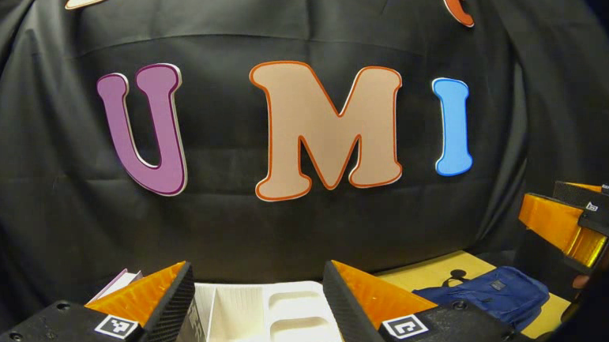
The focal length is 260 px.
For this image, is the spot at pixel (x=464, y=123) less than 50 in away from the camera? Yes
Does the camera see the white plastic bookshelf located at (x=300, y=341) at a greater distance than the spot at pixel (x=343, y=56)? No
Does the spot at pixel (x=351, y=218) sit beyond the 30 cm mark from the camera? Yes
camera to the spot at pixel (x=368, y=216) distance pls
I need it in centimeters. 60.2
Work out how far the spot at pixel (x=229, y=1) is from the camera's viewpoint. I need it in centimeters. 45.1
